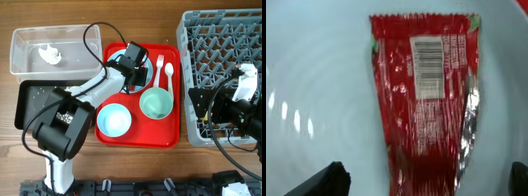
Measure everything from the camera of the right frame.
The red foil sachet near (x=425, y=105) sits 0.038 m from the gripper's fingertips.
